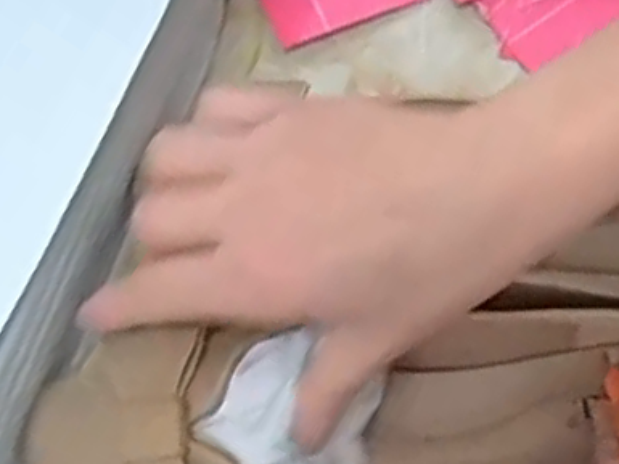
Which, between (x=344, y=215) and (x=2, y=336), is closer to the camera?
(x=344, y=215)

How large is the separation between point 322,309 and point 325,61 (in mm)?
155

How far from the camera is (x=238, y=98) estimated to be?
0.333 m

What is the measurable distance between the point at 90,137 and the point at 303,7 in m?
0.108

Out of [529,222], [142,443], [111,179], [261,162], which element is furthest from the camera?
[111,179]

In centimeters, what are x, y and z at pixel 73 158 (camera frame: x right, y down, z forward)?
(-9.2, -2.9, 40.3)

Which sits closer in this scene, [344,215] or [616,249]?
[344,215]

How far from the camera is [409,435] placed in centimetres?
37.3

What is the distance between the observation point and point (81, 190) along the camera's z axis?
0.403m

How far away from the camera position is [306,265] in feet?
0.986

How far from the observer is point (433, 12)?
16.95 inches

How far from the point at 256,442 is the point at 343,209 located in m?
0.100

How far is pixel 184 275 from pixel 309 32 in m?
0.153

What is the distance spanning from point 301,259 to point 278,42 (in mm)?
164

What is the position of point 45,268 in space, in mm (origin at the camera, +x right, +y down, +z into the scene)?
(-99, 14, 395)

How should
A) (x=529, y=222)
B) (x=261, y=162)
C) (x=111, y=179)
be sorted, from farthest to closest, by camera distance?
1. (x=111, y=179)
2. (x=261, y=162)
3. (x=529, y=222)

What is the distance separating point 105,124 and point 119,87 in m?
0.016

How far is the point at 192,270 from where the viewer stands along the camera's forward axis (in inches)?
12.71

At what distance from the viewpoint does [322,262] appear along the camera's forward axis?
0.979 ft

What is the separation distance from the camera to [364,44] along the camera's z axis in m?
0.430

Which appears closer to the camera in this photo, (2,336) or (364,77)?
(2,336)

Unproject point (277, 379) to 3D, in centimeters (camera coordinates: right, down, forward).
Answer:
(-1.1, 5.1, 34.7)

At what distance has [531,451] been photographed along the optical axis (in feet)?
1.202
